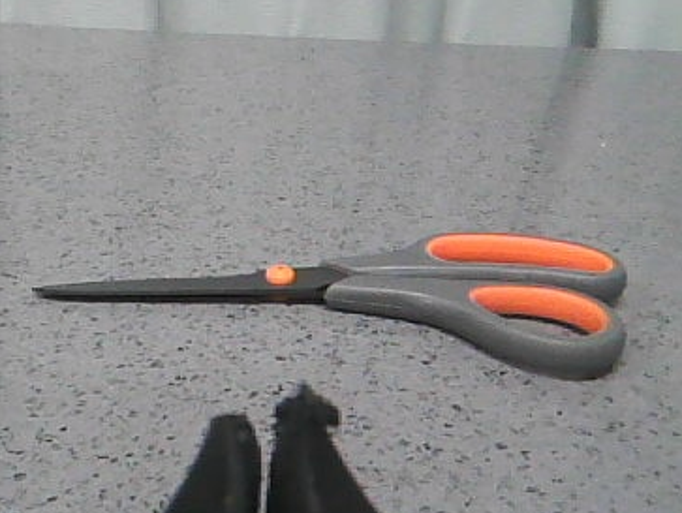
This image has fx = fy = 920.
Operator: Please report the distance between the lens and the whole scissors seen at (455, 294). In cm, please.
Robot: 31.1
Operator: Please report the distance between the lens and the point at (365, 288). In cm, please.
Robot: 31.0
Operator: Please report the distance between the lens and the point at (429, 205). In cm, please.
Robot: 39.9
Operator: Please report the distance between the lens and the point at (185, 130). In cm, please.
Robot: 45.1
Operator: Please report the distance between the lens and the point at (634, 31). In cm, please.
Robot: 68.0
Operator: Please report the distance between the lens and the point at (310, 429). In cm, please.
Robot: 10.9
